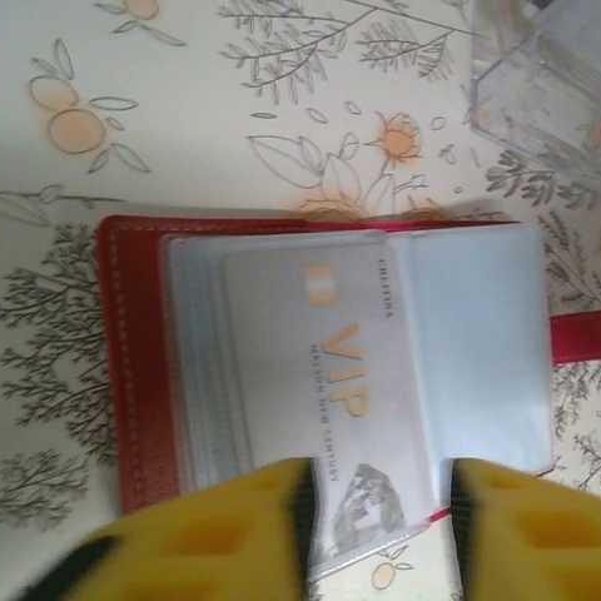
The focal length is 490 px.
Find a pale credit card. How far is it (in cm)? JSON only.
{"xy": [317, 313], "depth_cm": 14.1}
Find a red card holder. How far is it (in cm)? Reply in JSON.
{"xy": [128, 241], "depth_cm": 11.7}
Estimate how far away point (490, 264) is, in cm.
17.1
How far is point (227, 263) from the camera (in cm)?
12.8
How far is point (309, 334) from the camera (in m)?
0.139
